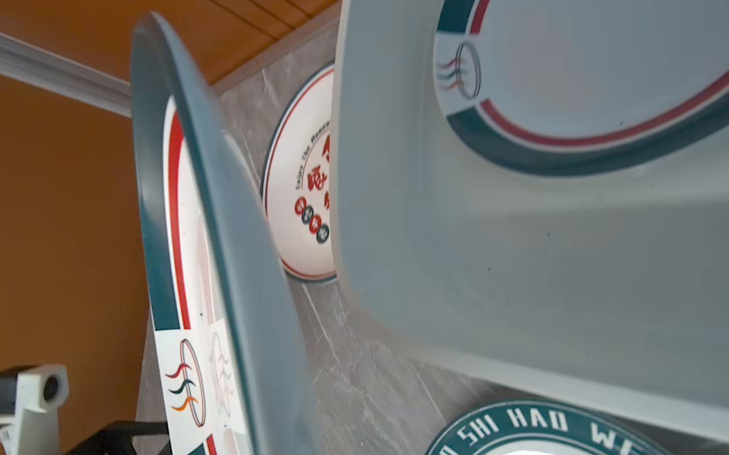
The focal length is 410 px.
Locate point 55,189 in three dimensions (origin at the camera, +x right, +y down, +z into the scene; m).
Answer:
(-0.518, -0.060, 0.639)

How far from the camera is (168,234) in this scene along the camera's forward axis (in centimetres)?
18.8

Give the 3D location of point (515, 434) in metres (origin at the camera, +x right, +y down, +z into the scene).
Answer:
(0.086, 0.113, 0.246)

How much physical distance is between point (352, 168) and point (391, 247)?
5.6 cm

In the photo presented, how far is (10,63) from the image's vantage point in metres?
0.600

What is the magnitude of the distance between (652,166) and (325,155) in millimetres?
265

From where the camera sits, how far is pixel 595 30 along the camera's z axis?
0.250 meters

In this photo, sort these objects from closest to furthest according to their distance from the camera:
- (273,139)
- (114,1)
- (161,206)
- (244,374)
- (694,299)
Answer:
(244,374)
(161,206)
(694,299)
(273,139)
(114,1)

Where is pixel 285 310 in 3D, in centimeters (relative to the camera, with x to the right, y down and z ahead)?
(-1.6, 1.6, 8.1)

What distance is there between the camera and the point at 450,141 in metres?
0.312

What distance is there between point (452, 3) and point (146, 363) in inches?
27.43

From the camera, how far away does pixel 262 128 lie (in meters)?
0.522

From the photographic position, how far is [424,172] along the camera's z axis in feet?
1.039

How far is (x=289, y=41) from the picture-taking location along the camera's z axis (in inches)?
21.08

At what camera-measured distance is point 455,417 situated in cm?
28.4

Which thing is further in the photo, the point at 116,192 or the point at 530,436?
the point at 116,192

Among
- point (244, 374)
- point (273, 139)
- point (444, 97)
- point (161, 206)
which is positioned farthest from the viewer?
point (273, 139)

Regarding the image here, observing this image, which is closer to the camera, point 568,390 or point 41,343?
point 568,390

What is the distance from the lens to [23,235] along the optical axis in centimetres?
60.2

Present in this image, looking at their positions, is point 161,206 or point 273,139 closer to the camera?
point 161,206

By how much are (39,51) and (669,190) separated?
0.810 m

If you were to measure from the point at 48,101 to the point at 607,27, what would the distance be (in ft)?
2.546

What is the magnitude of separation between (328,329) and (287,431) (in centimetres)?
31.7
